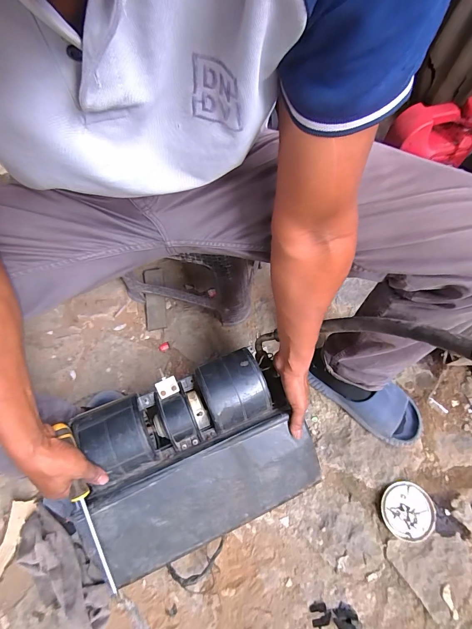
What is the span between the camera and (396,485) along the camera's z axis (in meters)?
0.675

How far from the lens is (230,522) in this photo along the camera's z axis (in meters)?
0.555

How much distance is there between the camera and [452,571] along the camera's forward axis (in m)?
0.625

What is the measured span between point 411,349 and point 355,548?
1.393 feet

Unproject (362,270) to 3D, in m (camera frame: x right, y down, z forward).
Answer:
(0.156, -0.054, 0.402)

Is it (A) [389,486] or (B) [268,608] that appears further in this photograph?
(A) [389,486]

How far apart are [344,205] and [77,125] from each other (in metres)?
0.234

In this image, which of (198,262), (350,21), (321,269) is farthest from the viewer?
(198,262)

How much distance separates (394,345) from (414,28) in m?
0.402

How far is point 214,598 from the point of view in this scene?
60.8cm

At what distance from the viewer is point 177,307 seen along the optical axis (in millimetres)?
826

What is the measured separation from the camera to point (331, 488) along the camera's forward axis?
2.272 ft

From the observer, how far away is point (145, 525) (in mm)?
506

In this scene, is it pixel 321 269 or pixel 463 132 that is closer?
pixel 321 269

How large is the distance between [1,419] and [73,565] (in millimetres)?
426

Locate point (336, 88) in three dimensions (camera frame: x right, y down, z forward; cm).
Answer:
(6.3, -14.3, 20.5)

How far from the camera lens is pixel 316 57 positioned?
193 mm

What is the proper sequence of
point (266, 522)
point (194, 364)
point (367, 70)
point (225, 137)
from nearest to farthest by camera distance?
point (367, 70) < point (225, 137) < point (266, 522) < point (194, 364)

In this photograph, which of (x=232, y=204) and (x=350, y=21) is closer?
(x=350, y=21)

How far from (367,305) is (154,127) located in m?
0.404

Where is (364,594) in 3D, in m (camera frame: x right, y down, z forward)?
(0.244, 0.530, 0.616)

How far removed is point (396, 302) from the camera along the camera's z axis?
435mm
